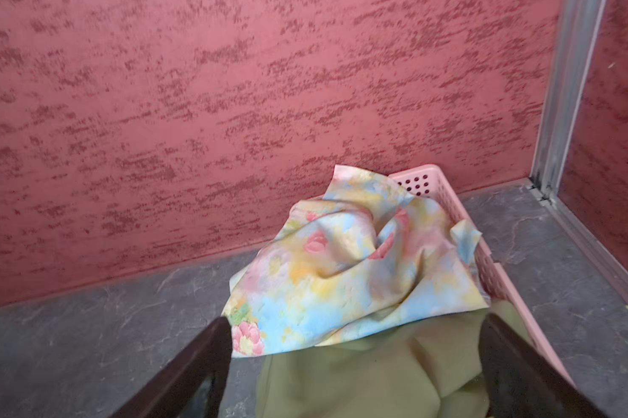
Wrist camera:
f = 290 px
Q1. pointing at the olive-green skirt at (x=368, y=380): required horizontal and vertical move
Report lengths in centimeters.
A1. right by 1.6 centimetres; down by 16.6 centimetres

Q2. From the fingertips, how far forward (along the gripper axis) is the crumpled floral skirt at (x=354, y=270)? Report lengths in centimeters.
A2. 15.4 centimetres

Q3. How far should the hand move laterally to line up with the pink basket at (x=499, y=274)? Report lengths in centimeters.
A3. right by 16.6 centimetres

Q4. How far left or right of the fingertips is the crumpled floral skirt at (x=354, y=270)? Report lengths in centimeters.
A4. right by 0.6 centimetres

Q5. How far forward is the pink basket at (x=499, y=274), measured from the fingertips along where the gripper points? Report lengths in centimeters.
A5. 16.8 centimetres

Q6. What's the along-axis gap between the gripper tips and the olive-green skirt at (x=368, y=380)? Report lengths in centimeters.
A6. 7.6 centimetres

